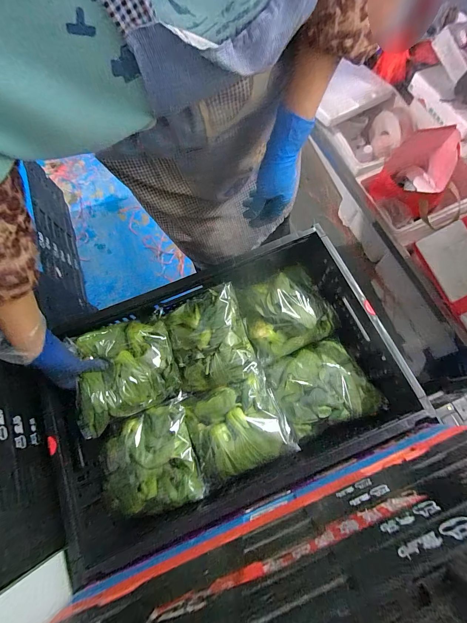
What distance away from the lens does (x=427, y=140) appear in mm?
1098

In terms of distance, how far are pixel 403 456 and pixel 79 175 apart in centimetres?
168.6

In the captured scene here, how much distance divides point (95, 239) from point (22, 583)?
1.263 metres

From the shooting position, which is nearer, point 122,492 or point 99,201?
point 122,492

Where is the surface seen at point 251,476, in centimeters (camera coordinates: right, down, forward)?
(3.0, 28.0, 49.5)

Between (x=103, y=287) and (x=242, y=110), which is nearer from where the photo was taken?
(x=242, y=110)

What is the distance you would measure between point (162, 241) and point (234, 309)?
83.4 centimetres

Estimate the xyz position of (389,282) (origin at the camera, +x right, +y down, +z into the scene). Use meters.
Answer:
(0.614, -0.114, 1.148)

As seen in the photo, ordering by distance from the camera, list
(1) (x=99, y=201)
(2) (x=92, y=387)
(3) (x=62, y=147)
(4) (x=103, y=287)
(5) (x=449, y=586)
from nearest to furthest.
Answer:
(5) (x=449, y=586)
(3) (x=62, y=147)
(2) (x=92, y=387)
(4) (x=103, y=287)
(1) (x=99, y=201)

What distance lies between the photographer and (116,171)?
1.409ft

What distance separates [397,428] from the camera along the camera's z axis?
45.5 centimetres

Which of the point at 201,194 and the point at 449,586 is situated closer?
the point at 449,586

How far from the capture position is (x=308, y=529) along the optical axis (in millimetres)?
300

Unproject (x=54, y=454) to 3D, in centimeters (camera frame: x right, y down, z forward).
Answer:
(-28.9, 23.1, 47.1)

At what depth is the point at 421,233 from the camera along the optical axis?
40.77 inches

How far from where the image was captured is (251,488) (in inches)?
18.73

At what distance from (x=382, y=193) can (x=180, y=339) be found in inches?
37.42

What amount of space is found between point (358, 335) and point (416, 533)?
405 millimetres

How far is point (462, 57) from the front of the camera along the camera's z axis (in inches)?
42.69

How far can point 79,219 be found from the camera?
136.8 cm

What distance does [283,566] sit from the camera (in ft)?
0.841

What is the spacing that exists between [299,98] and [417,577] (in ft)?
1.492

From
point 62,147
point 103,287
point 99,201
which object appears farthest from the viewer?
point 99,201
